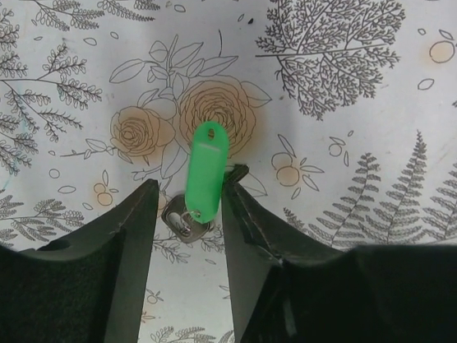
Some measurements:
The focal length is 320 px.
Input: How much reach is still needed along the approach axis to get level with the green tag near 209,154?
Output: Around 7 mm forward.
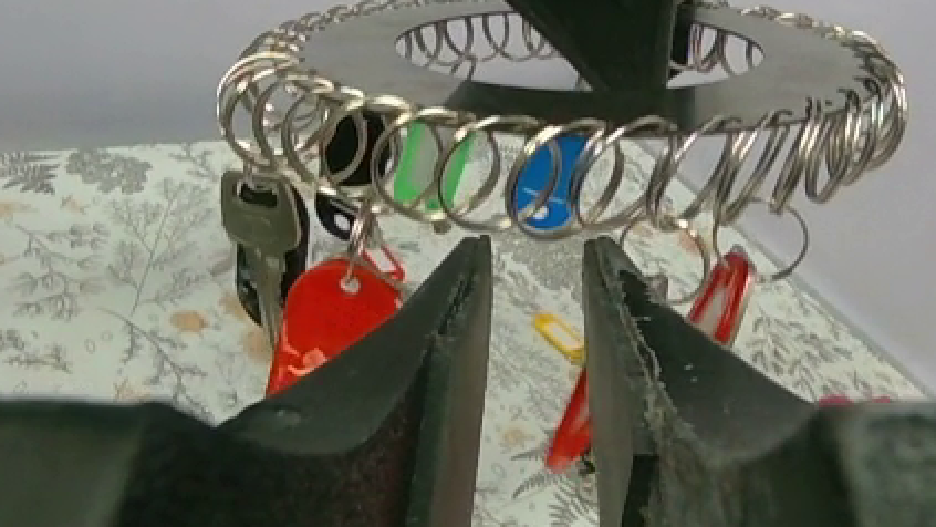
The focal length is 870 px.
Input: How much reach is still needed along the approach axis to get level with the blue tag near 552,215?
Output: Around 8 mm forward.
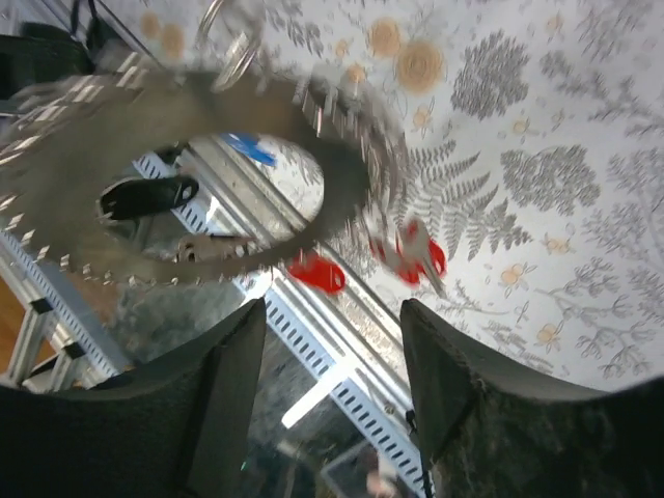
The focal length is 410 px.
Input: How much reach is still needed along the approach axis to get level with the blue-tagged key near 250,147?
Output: Around 289 mm forward.
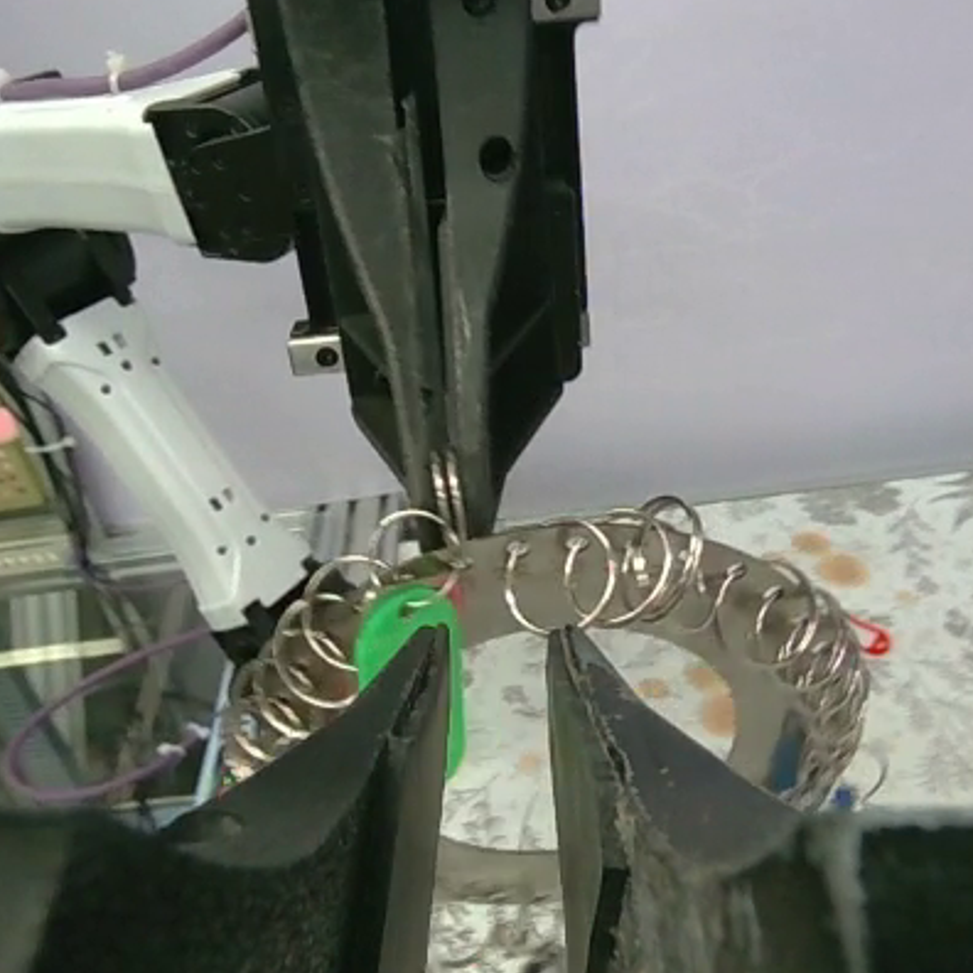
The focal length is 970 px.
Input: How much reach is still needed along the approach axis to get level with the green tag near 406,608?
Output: Around 18 mm forward.
